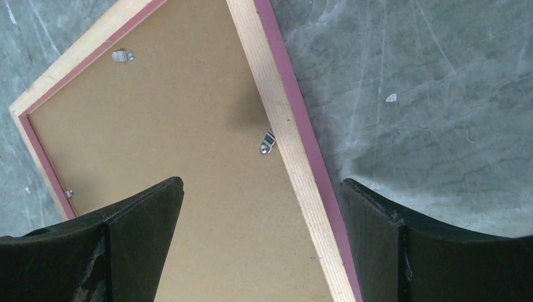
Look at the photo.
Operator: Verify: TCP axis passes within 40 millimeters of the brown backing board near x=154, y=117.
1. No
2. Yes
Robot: 1
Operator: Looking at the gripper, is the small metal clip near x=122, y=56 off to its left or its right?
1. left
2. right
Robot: 1
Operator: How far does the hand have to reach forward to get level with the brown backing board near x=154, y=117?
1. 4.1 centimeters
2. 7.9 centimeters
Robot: 2
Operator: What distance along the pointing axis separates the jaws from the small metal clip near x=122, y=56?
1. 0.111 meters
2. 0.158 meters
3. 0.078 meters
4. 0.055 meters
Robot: 1
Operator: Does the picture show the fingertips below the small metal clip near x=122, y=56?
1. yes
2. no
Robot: 1
